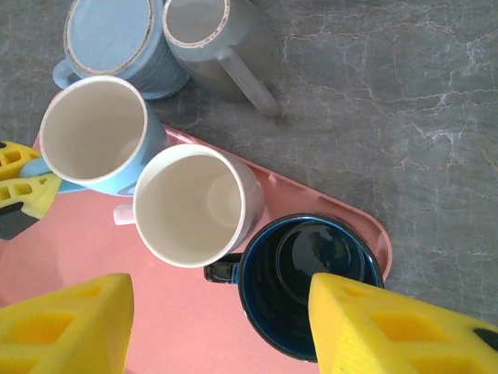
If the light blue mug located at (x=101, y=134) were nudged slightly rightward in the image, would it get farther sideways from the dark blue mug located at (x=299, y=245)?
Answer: no
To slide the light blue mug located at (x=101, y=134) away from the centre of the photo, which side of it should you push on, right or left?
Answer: right
